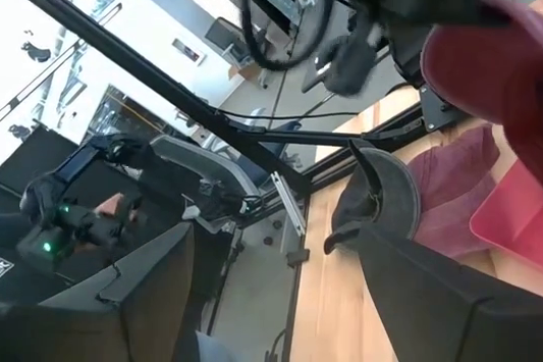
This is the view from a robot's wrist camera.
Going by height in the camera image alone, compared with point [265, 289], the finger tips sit higher.
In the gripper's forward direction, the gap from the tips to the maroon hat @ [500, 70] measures 0.188 m.
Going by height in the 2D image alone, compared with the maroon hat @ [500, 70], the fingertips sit lower.
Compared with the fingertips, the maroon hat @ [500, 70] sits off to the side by 0.198 m right.
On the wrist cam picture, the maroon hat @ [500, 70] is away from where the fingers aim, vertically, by 0.046 m up.
